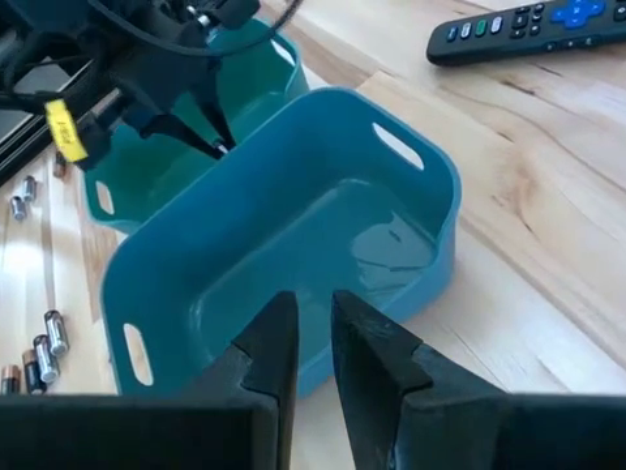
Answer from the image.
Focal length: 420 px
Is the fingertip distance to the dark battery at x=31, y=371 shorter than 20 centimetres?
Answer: no
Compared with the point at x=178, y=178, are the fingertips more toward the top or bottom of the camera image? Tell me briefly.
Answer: The fingertips are nearer the bottom of the camera image than the point at x=178, y=178.
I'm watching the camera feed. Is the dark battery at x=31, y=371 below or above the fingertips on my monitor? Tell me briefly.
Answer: The dark battery at x=31, y=371 appears below the fingertips in the image.
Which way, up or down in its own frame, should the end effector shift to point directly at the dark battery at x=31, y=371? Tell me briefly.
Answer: You'd move down.
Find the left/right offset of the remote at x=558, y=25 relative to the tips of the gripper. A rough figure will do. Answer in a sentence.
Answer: The left/right gap between the gripper fingers and the remote at x=558, y=25 measures 18 centimetres right.
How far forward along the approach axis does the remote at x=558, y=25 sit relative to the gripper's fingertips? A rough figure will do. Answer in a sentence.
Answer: Along where the gripper points, the separation between its tips and the remote at x=558, y=25 is 22 centimetres.
